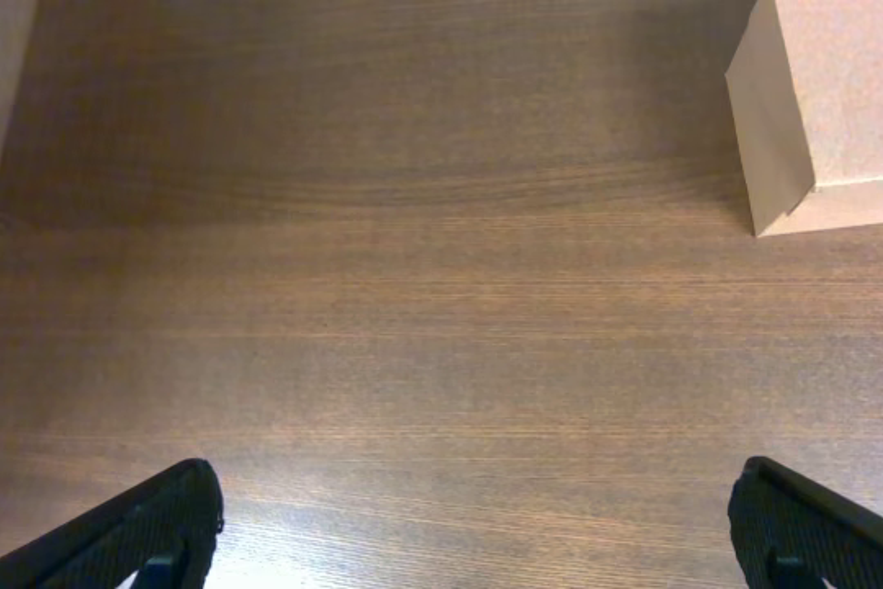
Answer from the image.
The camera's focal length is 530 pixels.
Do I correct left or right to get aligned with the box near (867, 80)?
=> It's right for the box near (867, 80).
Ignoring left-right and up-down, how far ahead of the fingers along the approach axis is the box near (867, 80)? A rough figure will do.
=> The box near (867, 80) is 0.23 meters ahead.
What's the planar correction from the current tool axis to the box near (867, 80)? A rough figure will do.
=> Move the gripper 0.21 meters right and 0.05 meters up.
